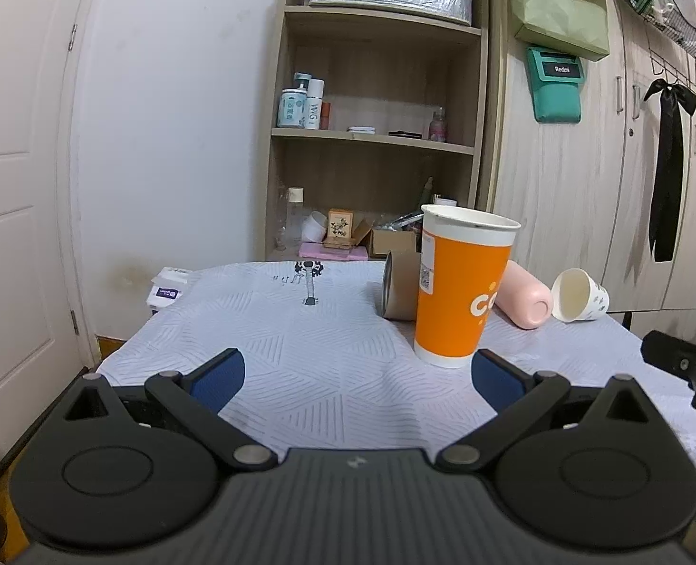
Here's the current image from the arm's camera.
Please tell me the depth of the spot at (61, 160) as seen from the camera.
Maybe 36.7 in.
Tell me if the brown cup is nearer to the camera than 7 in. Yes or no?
no
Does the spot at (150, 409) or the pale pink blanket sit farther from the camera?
I'd need a view that shows the pale pink blanket, and this one doesn't.
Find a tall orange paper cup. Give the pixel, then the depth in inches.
(459, 285), 11.0 in
